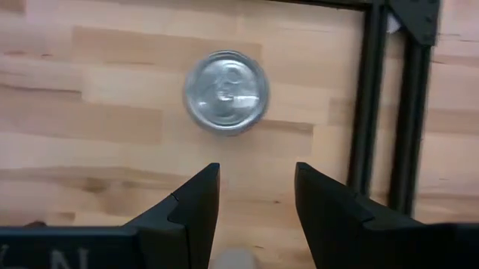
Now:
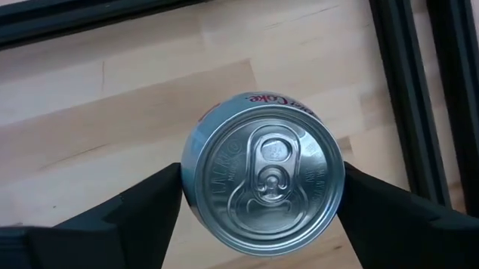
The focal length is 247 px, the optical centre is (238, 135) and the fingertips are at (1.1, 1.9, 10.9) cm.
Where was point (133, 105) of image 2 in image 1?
[177, 45]
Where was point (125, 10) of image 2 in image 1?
out of view
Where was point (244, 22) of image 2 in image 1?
[266, 20]
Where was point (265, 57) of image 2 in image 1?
[274, 47]
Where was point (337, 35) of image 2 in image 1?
[329, 51]
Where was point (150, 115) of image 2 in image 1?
[186, 55]
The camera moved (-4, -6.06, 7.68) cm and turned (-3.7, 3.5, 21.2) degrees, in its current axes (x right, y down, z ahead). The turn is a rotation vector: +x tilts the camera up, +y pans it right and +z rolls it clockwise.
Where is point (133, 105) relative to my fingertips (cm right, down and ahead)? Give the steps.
In image 1: (177, 45)
Lens distortion: small
With the camera's turn undone = (177, 45) rotated by (3.7, -3.5, -21.2) degrees = (127, 57)
Shift in y = 57 − 105 = -48 px
Pixels from centre = 57 − 135 = -78 px
Depth = (focal length × move down − pixels from centre × move ahead) / shift = (247 × (-6.06) − (-78) × 7.68) / (-48) = (-1496.82 − (-599.04)) / (-48) = -897.78 / (-48) = 18.7 cm
Right of the camera = (x − centre x) × depth / focal length = (133 − 238) × 18.7 / 247 = -7.9 cm
Down from the camera = (y − centre y) × depth / focal length = (105 − 135) × 18.7 / 247 = -2.3 cm
From the fingertips = (right, down, depth) − fingertips = (-7.9, -2.3, 18.7) − (1.1, 1.9, 10.9) = (-9.0, -4.2, 7.8) cm
Between the fingers? no
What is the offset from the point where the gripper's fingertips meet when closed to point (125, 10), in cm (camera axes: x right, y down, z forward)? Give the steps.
In image 1: out of view, so can't triangulate
Depth by eye ≈ 17.8 cm
Right of the camera ≈ -8.3 cm
Down from the camera ≈ -9.1 cm
From the fingertips = (right, down, depth) − fingertips = (-8.3, -9.1, 17.8) − (1.1, 1.9, 10.9) = (-9.4, -11.0, 6.9) cm
Between the fingers? no
